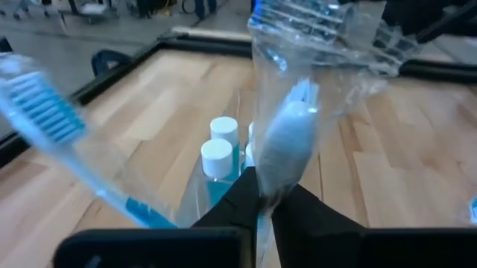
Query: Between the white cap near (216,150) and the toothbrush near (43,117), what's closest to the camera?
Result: Should be the toothbrush.
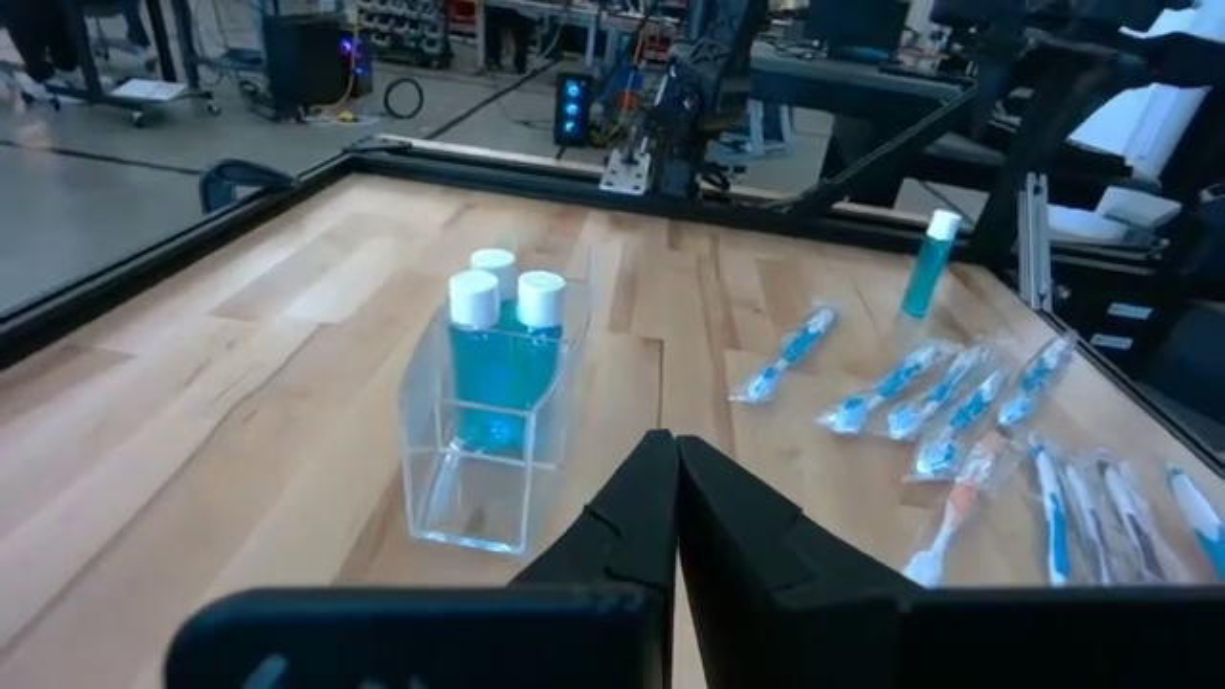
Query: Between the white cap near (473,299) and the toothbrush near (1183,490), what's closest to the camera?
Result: Should be the white cap.
